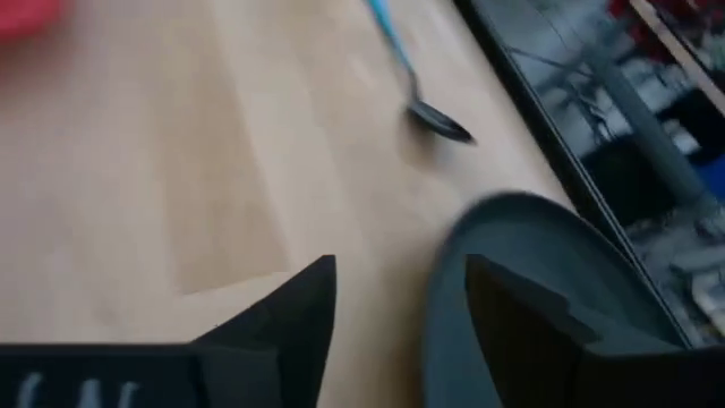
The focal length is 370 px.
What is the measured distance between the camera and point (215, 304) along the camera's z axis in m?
0.137

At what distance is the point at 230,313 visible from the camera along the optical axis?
0.453ft

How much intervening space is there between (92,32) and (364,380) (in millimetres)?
194

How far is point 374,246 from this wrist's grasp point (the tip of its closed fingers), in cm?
8.0

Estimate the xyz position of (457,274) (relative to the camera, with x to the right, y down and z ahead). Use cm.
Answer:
(5.1, 3.8, 20.1)

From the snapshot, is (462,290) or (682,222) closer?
(462,290)

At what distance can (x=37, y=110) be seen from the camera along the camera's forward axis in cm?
13.6

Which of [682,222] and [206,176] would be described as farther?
[682,222]

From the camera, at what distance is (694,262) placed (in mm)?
2279

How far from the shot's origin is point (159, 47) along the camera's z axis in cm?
17.7

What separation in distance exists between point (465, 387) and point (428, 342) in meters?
0.029

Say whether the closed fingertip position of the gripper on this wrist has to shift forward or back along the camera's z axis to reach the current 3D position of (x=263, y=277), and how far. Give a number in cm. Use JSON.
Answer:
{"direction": "forward", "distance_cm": 4.2}

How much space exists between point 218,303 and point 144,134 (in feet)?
0.257

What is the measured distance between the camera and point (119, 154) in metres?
0.144

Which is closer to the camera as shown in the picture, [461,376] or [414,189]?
[461,376]

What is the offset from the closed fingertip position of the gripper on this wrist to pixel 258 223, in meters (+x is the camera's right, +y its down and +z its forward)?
(-0.057, -0.010, 0.052)

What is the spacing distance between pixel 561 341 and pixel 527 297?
14 mm

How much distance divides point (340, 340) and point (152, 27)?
0.176m

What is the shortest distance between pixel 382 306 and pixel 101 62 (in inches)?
6.55

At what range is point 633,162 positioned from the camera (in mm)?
1975

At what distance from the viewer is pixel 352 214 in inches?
7.52

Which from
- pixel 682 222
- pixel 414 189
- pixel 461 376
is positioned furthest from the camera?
pixel 682 222

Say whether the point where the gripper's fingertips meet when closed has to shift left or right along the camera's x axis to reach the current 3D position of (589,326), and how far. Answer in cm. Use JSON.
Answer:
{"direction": "right", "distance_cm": 2.8}

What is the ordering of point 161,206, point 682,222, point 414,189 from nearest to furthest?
point 161,206, point 414,189, point 682,222

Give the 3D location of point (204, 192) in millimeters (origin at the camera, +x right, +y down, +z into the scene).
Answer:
(-68, -5, 155)

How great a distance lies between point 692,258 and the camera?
7.498 feet

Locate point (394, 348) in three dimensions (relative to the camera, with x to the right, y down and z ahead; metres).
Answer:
(0.014, 0.066, 0.167)
